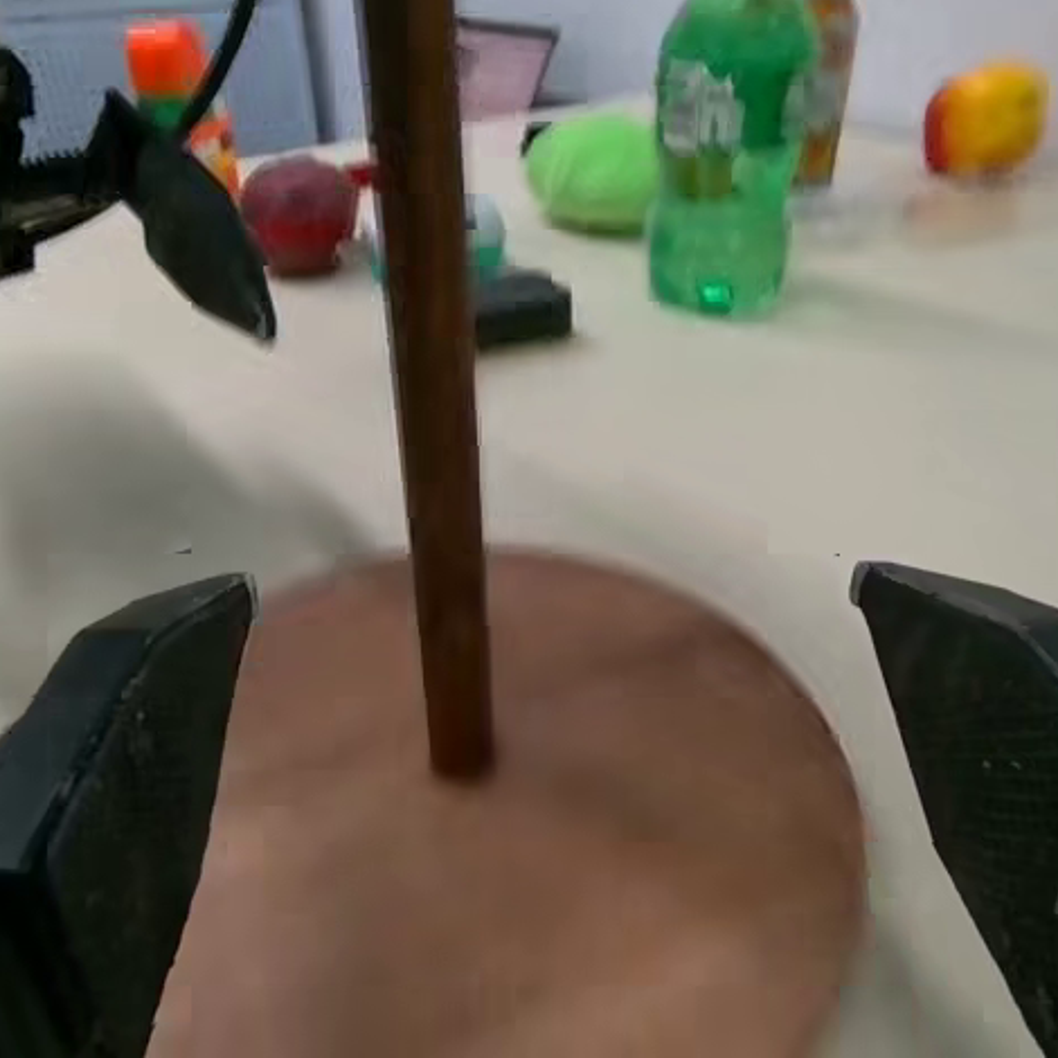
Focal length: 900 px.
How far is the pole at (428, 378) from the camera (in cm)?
13.7
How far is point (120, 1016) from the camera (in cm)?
6.6
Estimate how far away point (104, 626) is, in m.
0.079
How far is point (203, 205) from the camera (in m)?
0.203
